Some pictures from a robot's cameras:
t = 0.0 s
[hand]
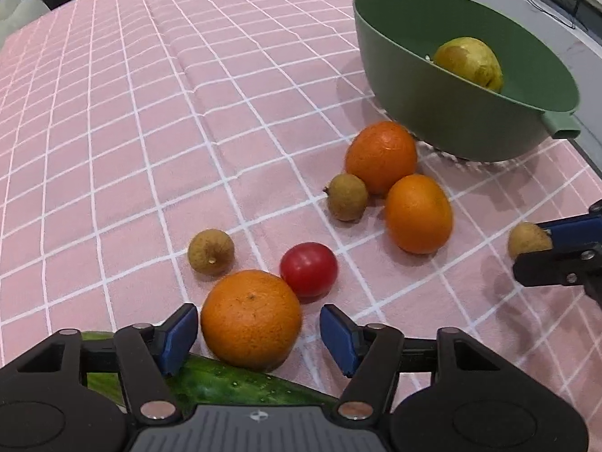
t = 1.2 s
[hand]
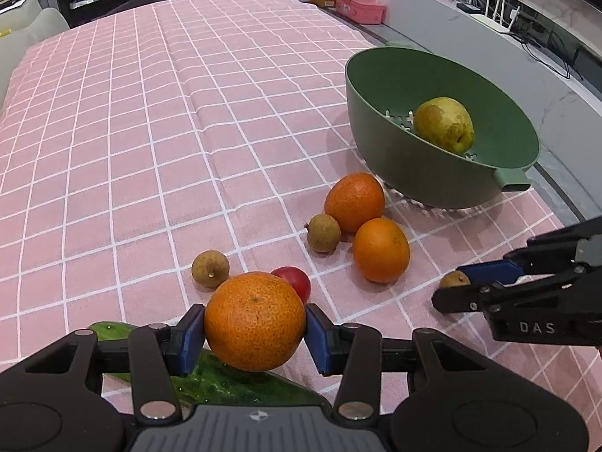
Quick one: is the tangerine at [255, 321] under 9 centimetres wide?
Yes
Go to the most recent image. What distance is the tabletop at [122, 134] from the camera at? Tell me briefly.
Approximately 33.8 centimetres.
